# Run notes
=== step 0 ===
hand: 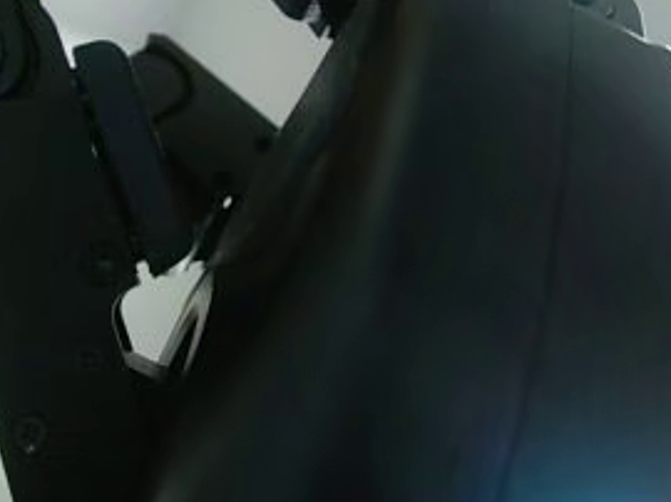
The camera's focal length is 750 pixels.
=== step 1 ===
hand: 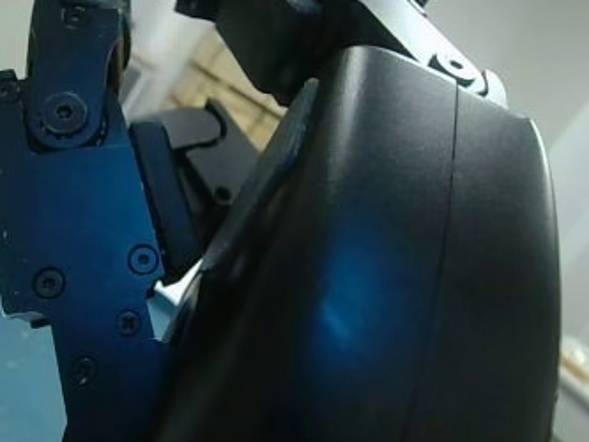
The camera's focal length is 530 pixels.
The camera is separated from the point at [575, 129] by 3.326 m.
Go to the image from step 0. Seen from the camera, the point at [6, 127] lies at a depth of 0.070 m.
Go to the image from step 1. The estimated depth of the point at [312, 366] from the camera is 0.056 m.
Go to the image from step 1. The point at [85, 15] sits 0.072 m from the camera.
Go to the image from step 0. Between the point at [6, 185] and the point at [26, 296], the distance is 0.011 m.
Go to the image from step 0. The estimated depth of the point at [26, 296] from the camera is 0.070 m.
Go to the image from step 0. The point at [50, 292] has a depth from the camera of 0.071 m.
